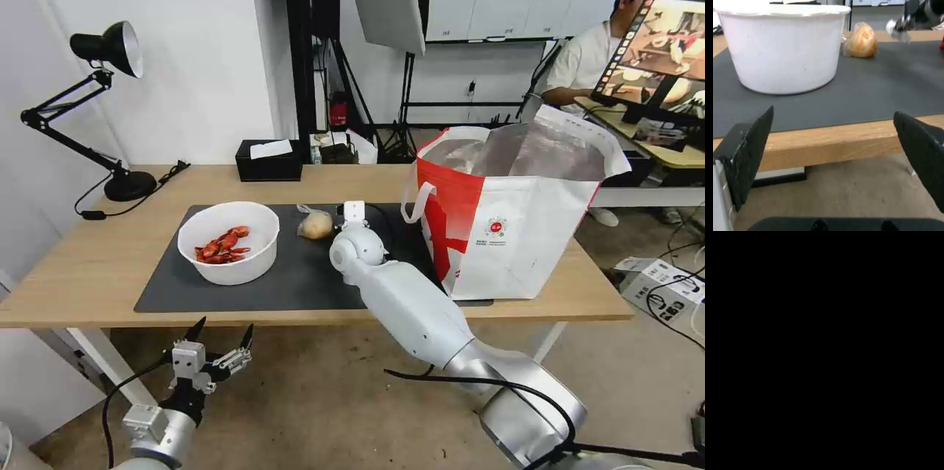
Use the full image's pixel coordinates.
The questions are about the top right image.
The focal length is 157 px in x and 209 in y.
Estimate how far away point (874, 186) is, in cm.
113.3
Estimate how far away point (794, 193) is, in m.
1.084
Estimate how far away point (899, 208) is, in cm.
101.6
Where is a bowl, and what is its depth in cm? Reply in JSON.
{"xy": [782, 48], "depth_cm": 21.6}
